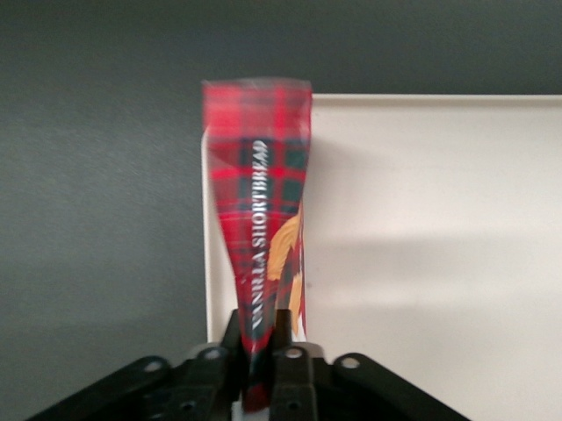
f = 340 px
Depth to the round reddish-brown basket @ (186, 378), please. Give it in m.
This photo doesn't show any round reddish-brown basket.
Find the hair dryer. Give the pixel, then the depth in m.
I can't tell, because I don't see any hair dryer.
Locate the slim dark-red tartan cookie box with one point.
(261, 210)
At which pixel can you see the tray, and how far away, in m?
(438, 254), 0.246 m
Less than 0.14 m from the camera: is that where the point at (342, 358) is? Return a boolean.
True
